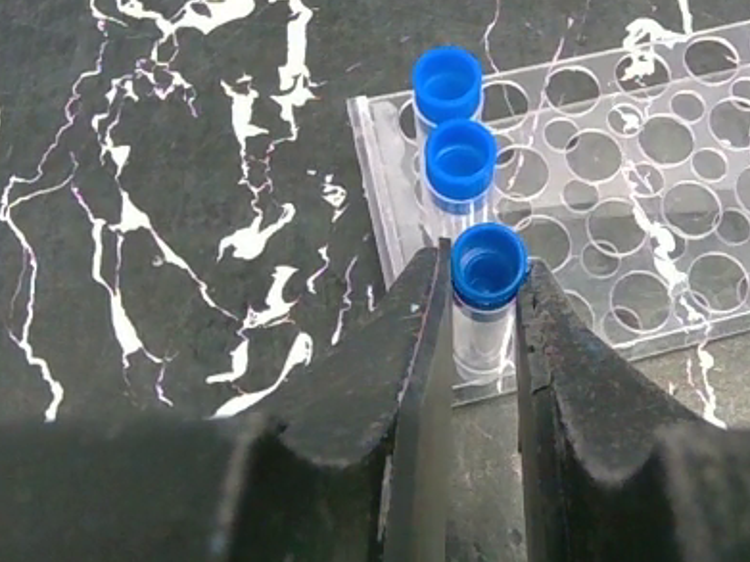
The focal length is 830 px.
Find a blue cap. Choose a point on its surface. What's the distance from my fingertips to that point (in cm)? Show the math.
Where the fingertips would meet: at (484, 279), depth ≈ 14.9 cm
Blue cap: at (486, 254), depth ≈ 13.8 cm
Ahead = object depth − fingertip depth = 13.8 − 14.9 = -1.1 cm
Right of the fingertips ≈ 0.0 cm
Down from the fingertips ≈ -0.5 cm
Total distance = √(ahead² + right² + down²) = √((-1.1)² + 0.0² + (-0.5)²) = 1.2 cm
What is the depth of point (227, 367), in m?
0.214
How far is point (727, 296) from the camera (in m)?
0.222
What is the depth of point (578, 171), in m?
0.235
